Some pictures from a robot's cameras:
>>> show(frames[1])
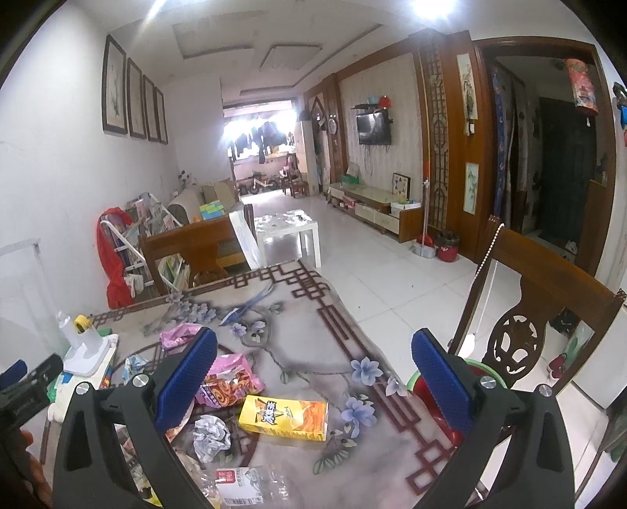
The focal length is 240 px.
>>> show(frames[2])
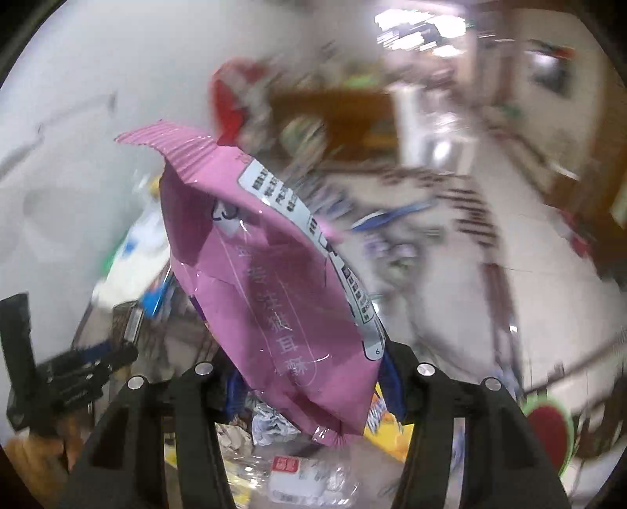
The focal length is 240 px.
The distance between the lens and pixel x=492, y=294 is 0.3 metres.
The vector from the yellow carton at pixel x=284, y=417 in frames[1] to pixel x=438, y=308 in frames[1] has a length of 1.6 metres.
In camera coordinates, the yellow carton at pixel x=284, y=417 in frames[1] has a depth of 0.3 metres.
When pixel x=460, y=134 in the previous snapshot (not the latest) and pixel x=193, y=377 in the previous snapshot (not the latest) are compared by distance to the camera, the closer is pixel x=193, y=377 in the previous snapshot (not the latest).
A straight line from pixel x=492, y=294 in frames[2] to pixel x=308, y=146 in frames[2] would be 0.6 metres long.
